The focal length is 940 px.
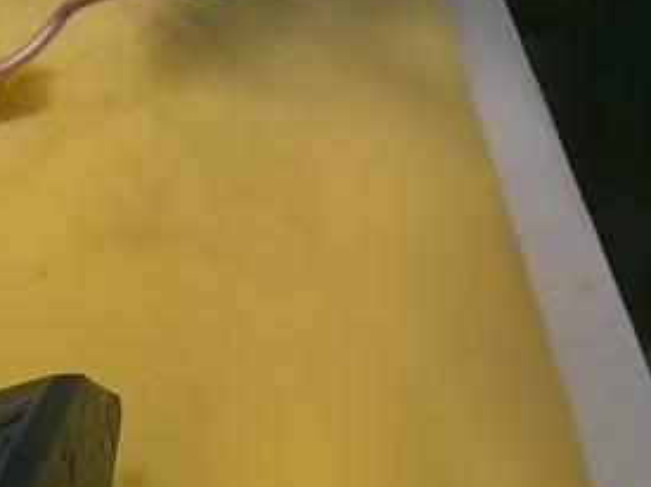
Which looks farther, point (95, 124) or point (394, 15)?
point (394, 15)

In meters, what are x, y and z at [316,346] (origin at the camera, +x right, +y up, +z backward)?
(-0.002, -0.024, -0.212)

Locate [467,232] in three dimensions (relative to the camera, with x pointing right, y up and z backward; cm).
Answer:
(3.8, 0.3, -25.1)

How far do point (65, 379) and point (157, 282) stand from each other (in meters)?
0.14

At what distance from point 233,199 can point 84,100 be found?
0.206ft

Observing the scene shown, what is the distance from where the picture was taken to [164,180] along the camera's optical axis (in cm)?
25.4

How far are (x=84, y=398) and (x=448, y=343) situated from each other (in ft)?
0.46

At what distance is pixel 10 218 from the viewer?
0.24 meters

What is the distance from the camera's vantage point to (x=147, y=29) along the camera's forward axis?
0.32 metres

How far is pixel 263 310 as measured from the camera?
219 mm

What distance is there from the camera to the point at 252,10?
33.1cm

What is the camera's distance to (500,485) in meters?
0.19

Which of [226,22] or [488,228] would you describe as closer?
[488,228]

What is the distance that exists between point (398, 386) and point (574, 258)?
7.6 centimetres

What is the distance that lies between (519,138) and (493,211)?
0.151 ft

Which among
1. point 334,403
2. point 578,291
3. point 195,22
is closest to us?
point 334,403

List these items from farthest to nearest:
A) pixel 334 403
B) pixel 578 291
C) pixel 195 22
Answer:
1. pixel 195 22
2. pixel 578 291
3. pixel 334 403

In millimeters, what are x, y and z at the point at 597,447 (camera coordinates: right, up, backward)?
(60, -45, -203)

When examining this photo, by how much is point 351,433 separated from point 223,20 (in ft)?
0.59

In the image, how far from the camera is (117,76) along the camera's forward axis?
291mm

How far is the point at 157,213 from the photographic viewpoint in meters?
0.24

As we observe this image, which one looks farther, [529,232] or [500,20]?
[500,20]

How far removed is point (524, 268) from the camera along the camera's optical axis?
9.55 inches
